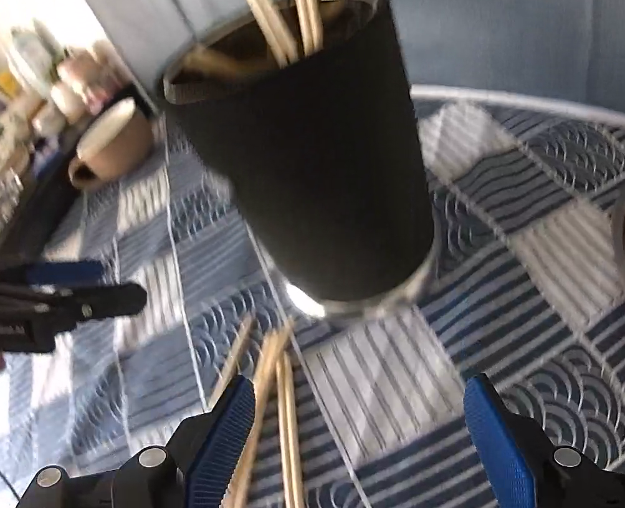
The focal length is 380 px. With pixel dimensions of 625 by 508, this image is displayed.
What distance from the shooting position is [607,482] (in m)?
0.052

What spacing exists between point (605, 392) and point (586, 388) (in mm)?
12

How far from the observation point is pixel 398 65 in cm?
13.7

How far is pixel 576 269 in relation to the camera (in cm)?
19.2

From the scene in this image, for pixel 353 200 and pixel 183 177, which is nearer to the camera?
pixel 353 200

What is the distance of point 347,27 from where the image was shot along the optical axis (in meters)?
0.163

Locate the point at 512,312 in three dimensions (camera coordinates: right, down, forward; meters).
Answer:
(0.112, 0.032, 0.194)

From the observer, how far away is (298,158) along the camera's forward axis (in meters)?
0.137

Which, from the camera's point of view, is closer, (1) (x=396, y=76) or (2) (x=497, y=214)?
(1) (x=396, y=76)

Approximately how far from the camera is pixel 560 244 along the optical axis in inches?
8.07

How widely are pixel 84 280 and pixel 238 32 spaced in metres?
0.192

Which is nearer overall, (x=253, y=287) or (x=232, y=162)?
(x=232, y=162)

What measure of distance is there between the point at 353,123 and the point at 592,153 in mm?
226

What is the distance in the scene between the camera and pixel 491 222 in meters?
0.232

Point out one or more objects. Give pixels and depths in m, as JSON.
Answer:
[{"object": "tall black cup", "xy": [306, 144], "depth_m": 0.133}, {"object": "beige mug", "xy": [113, 148], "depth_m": 0.407}]

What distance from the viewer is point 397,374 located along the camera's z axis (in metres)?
0.199

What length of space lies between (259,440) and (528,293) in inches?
7.10

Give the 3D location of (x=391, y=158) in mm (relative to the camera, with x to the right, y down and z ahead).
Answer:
(32, -40, 155)
